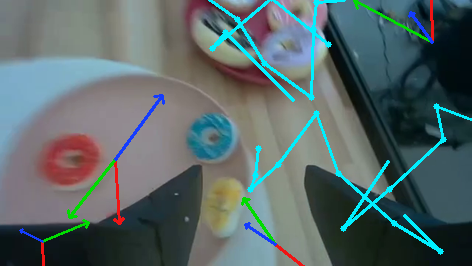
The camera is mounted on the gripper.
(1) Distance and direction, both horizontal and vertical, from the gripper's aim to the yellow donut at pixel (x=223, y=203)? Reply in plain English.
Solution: Adjust 2 centimeters left and 6 centimeters down.
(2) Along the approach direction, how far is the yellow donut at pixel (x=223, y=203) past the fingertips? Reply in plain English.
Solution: Roughly 6 centimeters ahead of the tips.
